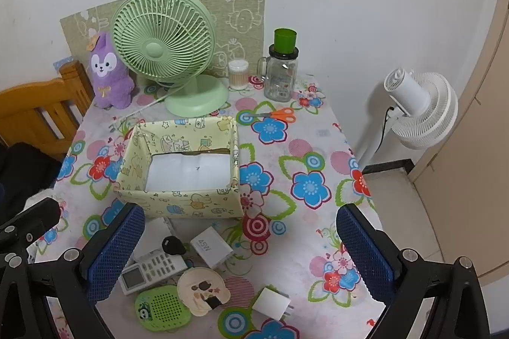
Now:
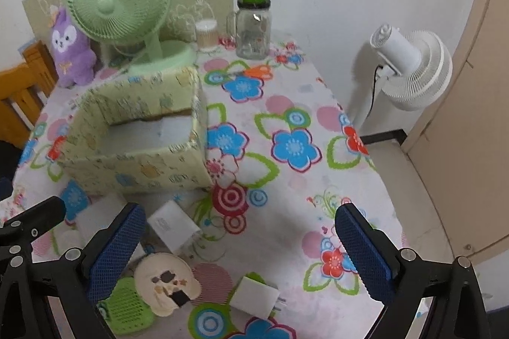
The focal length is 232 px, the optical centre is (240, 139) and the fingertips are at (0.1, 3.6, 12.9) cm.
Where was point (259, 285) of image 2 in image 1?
[275, 294]
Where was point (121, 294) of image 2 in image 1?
[163, 298]
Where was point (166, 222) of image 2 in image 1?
[206, 244]
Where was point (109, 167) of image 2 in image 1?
[163, 200]
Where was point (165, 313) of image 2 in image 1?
[200, 314]
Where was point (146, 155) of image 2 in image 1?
[197, 195]
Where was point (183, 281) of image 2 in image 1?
[216, 289]
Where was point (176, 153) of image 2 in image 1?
[222, 194]
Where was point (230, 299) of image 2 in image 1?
[253, 304]
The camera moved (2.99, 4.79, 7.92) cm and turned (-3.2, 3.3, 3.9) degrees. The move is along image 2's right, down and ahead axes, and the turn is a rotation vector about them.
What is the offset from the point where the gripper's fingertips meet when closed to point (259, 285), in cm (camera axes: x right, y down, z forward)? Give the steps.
Same point in image 1: (275, 294)
Lens distortion: too large to triangulate
Depth by eye ≈ 21.6 cm
Right of the camera ≈ 2.1 cm
Down from the camera ≈ 16.0 cm
From the fingertips = (right, down, depth) − fingertips = (2.1, 16.0, 21.6) − (0.1, 3.6, 12.9) = (2.0, 12.4, 8.7) cm
Would closing now pinch that exact spot? no
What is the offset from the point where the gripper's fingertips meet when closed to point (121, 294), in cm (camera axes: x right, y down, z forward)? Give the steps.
Same point in image 1: (163, 298)
Lens distortion: too large to triangulate
Depth by eye ≈ 21.5 cm
Right of the camera ≈ -15.0 cm
Down from the camera ≈ 19.5 cm
From the fingertips = (right, down, depth) − fingertips = (-15.0, 19.5, 21.5) − (0.1, 3.6, 12.9) = (-15.1, 15.9, 8.6) cm
Would closing now pinch that exact spot? no
